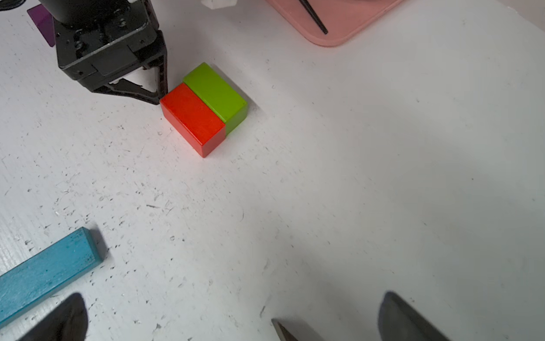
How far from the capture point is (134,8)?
17.7 cm

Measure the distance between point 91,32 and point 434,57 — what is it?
1.199 feet

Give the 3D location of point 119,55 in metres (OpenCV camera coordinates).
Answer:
(-0.102, -0.072, 0.179)

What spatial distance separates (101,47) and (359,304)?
0.263 meters

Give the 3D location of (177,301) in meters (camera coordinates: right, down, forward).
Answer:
(-0.076, 0.095, 0.233)

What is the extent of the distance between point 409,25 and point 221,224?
1.060 ft

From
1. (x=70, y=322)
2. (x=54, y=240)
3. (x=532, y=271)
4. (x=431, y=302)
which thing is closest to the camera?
(x=70, y=322)

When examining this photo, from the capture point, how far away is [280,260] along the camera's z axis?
25.8 centimetres

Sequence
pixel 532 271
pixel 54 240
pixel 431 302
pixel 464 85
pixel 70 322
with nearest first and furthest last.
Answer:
pixel 70 322 < pixel 54 240 < pixel 431 302 < pixel 532 271 < pixel 464 85

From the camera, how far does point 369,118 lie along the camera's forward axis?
1.051 ft

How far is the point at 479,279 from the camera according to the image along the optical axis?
285 mm

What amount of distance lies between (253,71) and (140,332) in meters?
0.247

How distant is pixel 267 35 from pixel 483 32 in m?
0.275

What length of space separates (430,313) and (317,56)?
0.821 ft

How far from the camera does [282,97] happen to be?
0.311m

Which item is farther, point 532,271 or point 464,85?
point 464,85

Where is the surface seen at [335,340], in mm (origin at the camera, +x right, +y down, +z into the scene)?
(46, 120, 248)

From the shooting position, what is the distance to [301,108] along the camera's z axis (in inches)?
12.19

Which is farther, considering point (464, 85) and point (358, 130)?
point (464, 85)

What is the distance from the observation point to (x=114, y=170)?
0.834 feet

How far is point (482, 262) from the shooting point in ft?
0.953

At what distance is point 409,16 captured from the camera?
381mm

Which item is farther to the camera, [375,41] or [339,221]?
[375,41]
